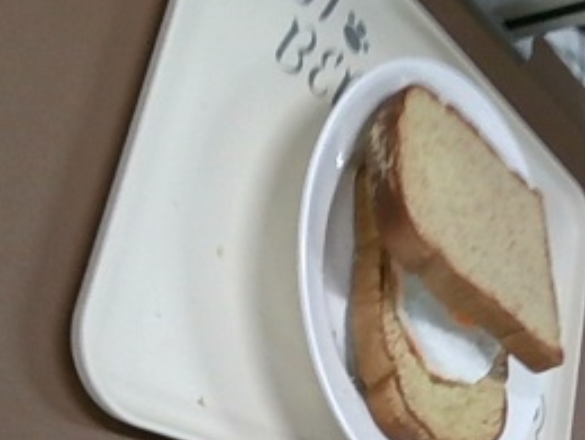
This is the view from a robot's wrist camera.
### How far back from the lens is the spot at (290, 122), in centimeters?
41.8 centimeters, roughly.

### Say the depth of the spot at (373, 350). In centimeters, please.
About 40.5 centimeters from the camera.

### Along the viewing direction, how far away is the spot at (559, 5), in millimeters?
533 millimeters, roughly.

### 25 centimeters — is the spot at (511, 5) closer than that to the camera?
no

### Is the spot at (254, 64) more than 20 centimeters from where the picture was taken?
yes

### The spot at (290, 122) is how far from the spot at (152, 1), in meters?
Looks like 0.081 meters.

